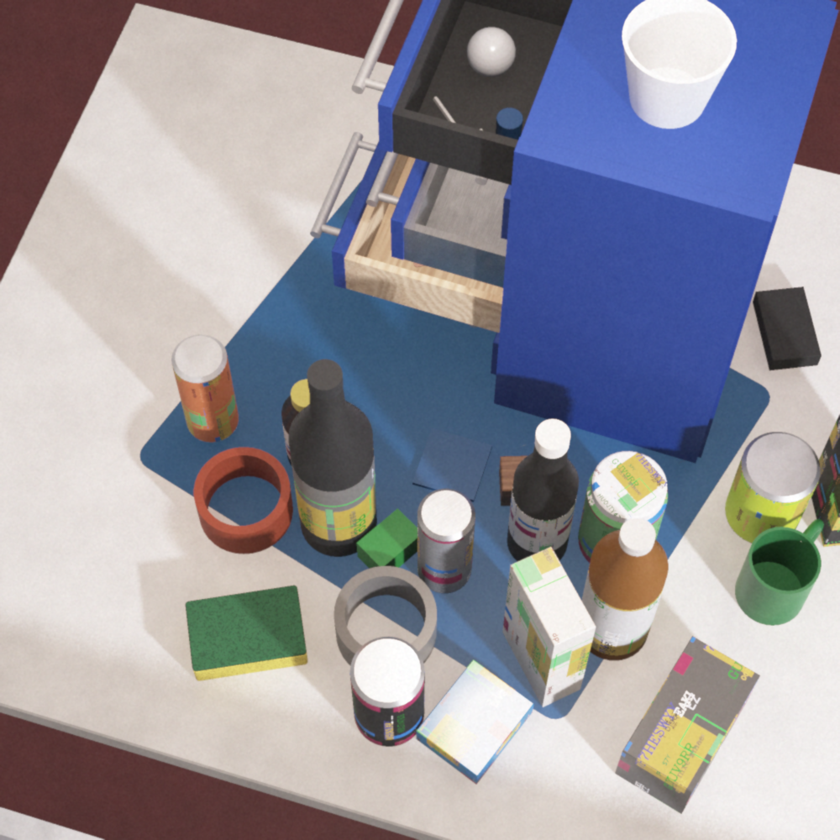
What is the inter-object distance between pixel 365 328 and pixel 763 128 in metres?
0.55

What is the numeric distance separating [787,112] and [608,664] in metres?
0.55

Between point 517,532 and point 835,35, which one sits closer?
point 517,532

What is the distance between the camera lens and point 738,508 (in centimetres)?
172.0

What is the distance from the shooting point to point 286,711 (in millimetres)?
1678

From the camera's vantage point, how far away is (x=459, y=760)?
1.63 m

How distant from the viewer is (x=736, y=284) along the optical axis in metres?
1.50

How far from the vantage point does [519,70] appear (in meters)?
1.58

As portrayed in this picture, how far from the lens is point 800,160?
306.4 centimetres

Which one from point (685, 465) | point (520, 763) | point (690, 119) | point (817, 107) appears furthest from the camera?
point (817, 107)

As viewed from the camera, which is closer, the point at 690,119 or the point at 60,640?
the point at 690,119

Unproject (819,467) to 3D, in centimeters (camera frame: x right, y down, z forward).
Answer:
(37.5, 4.5, 167.7)

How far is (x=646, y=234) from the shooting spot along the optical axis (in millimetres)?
1483

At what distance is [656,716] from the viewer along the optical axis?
5.256ft

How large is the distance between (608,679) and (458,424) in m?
0.31

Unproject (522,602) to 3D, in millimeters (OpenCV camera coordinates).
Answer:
(91, 162, 1582)

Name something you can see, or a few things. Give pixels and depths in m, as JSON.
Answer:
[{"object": "mug", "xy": [779, 570], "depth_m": 1.740}, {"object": "block", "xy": [389, 542], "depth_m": 1.720}]

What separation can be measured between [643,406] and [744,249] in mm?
307
